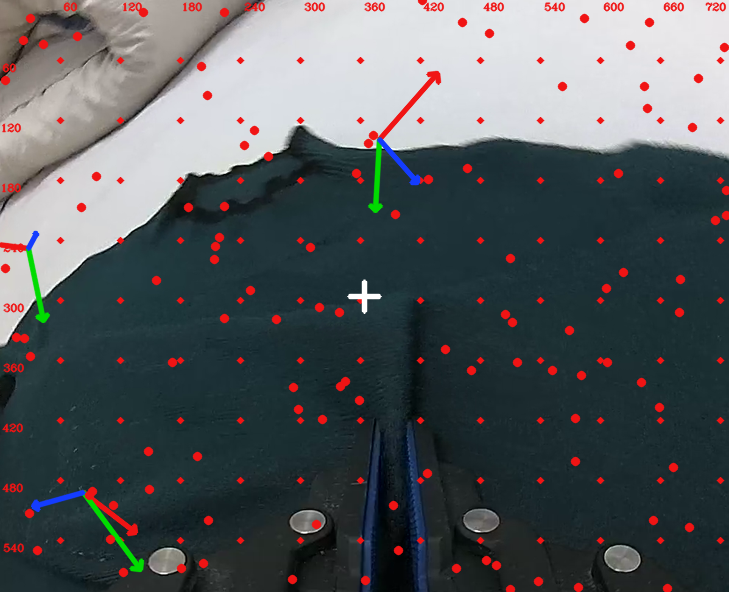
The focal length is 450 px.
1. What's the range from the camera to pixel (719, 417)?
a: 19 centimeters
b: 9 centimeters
b
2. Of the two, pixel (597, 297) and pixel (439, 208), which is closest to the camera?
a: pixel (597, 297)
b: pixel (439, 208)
a
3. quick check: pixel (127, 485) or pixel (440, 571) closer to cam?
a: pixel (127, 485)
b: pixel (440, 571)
b
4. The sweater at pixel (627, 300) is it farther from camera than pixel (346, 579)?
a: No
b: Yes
b
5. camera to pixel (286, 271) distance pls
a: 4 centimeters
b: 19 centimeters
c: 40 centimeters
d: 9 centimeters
b
